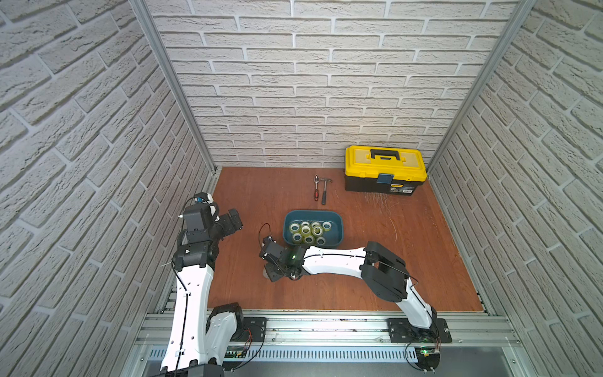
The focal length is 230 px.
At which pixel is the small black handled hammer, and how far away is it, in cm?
(326, 180), 117.3 cm
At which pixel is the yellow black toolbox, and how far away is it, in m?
(398, 171), 1.004 m
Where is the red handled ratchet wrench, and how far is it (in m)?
(316, 178), 1.167 m
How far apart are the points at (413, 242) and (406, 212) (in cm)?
15.1
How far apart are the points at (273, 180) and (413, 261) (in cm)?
73.9
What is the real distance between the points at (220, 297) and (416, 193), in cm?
97.3
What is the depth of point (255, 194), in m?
1.130
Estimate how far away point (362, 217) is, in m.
1.045
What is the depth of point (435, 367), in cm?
70.2
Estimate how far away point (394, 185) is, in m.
1.065
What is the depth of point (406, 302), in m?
0.552
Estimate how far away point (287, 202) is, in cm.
109.7
